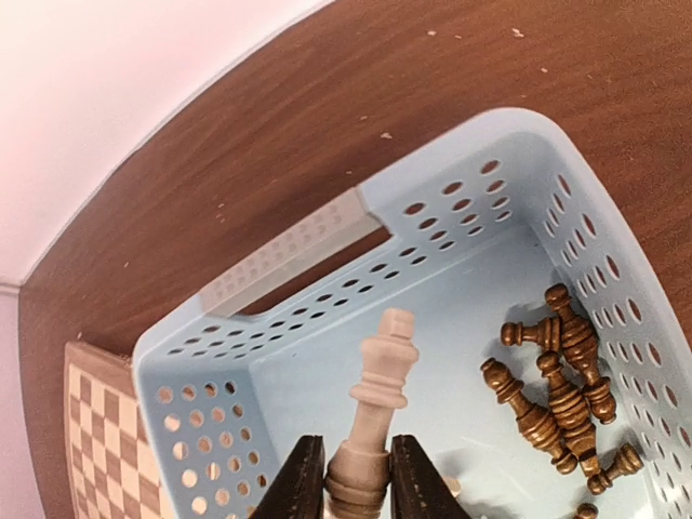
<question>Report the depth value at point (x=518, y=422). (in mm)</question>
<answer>approximately 143 mm</answer>
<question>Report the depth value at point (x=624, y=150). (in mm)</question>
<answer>approximately 151 mm</answer>
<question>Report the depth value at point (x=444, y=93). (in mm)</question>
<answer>approximately 205 mm</answer>
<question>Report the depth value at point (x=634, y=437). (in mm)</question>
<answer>approximately 119 mm</answer>
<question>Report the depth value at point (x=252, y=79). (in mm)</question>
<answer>approximately 289 mm</answer>
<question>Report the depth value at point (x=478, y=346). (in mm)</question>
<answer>approximately 166 mm</answer>
